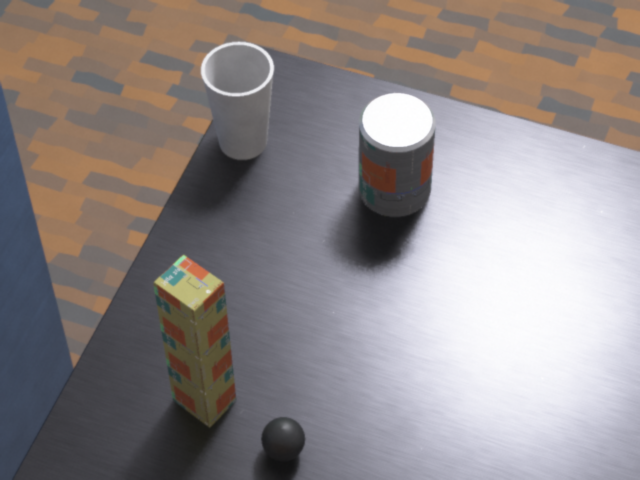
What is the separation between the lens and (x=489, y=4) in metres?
3.070

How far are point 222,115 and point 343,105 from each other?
16.0 cm

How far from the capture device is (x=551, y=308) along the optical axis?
1.581 metres

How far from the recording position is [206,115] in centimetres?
291.8

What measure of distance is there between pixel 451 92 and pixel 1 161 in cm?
105.8

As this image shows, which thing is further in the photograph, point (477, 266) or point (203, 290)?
point (477, 266)

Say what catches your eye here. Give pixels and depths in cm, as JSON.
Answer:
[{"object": "box", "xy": [196, 339], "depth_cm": 139.0}, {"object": "can", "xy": [396, 154], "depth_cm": 156.5}]

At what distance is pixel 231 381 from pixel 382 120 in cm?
29.5

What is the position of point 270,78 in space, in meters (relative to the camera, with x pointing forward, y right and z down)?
(1.613, -0.049, -0.159)

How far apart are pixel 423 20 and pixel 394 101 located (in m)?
1.484

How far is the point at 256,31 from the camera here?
9.966 feet

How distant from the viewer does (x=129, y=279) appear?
1609 millimetres

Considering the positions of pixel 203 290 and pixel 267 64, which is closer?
pixel 203 290

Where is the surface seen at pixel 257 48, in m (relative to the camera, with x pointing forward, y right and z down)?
(1.636, -0.062, -0.191)

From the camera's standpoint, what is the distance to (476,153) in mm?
1697

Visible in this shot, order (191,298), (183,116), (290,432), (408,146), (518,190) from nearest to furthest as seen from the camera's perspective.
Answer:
(191,298) < (290,432) < (408,146) < (518,190) < (183,116)

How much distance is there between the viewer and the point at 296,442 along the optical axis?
1.462 metres

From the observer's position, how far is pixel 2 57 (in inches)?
118.42
